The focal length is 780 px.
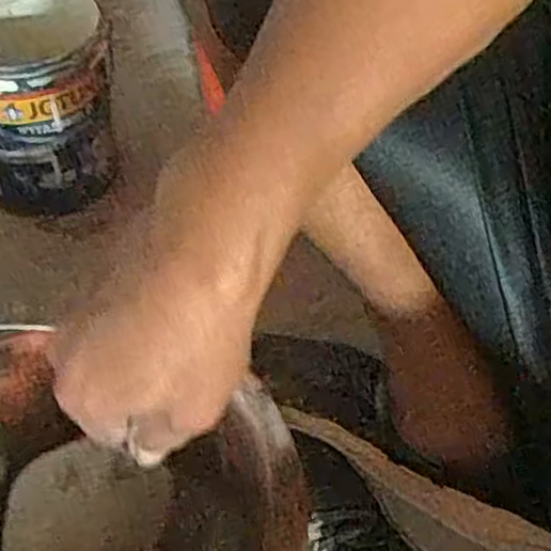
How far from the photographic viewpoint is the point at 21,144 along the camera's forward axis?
0.721 metres

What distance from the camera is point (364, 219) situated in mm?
439

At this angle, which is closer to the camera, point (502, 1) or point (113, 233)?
point (502, 1)

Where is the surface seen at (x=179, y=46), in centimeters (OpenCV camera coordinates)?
(-11.7, -27.9, 98.4)

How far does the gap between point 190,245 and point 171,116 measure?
0.692 metres

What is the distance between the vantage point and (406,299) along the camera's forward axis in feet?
1.535

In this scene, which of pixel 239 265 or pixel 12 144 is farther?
pixel 12 144

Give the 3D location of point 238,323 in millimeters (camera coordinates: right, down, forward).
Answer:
(-15, 20, 318)

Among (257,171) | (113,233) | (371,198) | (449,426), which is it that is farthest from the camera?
(113,233)

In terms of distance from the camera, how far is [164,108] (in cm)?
96.4

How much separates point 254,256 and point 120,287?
6.0 cm

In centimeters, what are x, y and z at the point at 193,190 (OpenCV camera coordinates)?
(-3.2, -3.3, 31.2)

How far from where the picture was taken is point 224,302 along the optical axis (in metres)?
0.312

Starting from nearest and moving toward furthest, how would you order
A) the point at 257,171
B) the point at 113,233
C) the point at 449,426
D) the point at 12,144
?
the point at 257,171, the point at 449,426, the point at 12,144, the point at 113,233

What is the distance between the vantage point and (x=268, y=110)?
0.304 meters

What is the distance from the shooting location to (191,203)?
1.014 feet

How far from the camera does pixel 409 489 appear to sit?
1.614ft

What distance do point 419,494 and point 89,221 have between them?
46.2 cm

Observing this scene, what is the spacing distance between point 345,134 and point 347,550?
0.889 feet

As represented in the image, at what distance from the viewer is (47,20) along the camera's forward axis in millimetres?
804

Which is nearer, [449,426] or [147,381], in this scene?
[147,381]

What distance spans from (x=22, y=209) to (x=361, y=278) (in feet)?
1.432

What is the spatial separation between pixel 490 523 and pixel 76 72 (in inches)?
19.79
